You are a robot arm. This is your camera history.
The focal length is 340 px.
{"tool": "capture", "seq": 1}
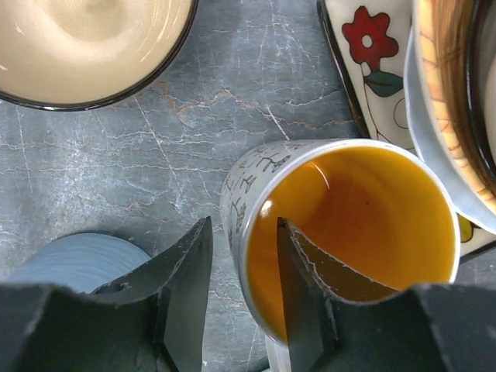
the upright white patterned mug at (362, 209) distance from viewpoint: 18.4 centimeters
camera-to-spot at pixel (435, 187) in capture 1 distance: 12.5 centimeters
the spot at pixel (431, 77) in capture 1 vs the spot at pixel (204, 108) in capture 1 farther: The spot at pixel (204, 108) in capture 1
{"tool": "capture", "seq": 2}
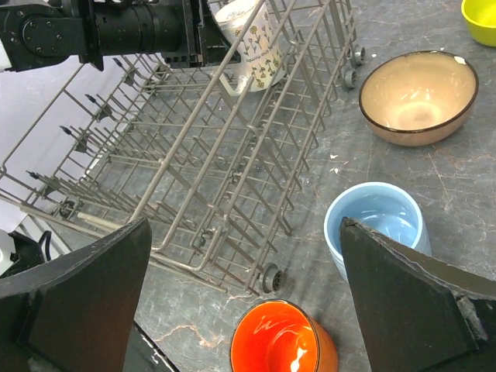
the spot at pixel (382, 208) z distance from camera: 38.0 centimeters
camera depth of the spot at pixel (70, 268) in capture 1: 17.6 centimeters
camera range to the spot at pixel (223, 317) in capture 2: 42.8 centimeters
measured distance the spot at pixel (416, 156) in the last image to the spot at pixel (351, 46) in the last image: 21.9 centimeters
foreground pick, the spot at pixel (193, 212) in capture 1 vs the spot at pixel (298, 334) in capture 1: The spot at pixel (298, 334) in capture 1
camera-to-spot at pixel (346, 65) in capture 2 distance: 55.9 centimeters
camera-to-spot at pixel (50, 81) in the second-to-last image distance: 16.7 centimeters
